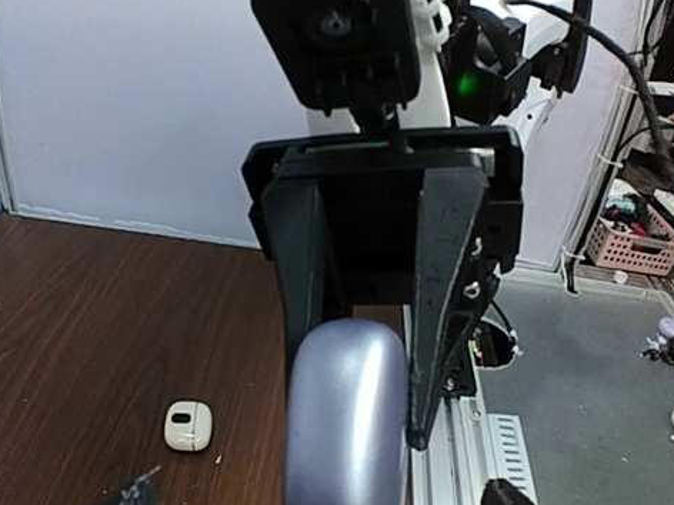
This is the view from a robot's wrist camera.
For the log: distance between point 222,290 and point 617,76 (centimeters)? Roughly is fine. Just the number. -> 65
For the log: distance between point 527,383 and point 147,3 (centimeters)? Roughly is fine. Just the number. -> 72
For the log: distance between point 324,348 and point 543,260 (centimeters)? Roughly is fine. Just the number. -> 75
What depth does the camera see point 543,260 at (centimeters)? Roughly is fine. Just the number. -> 77
